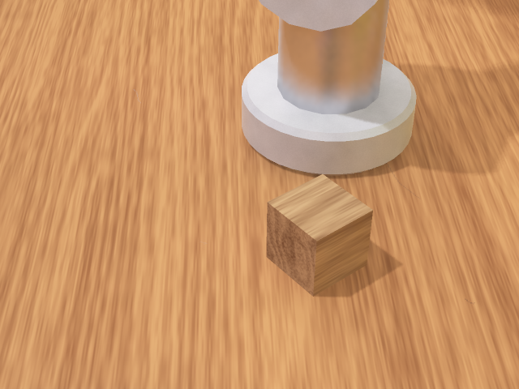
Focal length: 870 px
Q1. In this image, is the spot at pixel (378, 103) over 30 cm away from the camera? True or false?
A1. True.

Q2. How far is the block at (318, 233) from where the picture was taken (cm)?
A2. Approximately 48.1 cm.

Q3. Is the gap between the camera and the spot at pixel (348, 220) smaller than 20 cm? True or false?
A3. False.

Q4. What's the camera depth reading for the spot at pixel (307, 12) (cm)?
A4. Approximately 52.9 cm.

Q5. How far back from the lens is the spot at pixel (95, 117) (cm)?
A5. Approximately 64.5 cm.

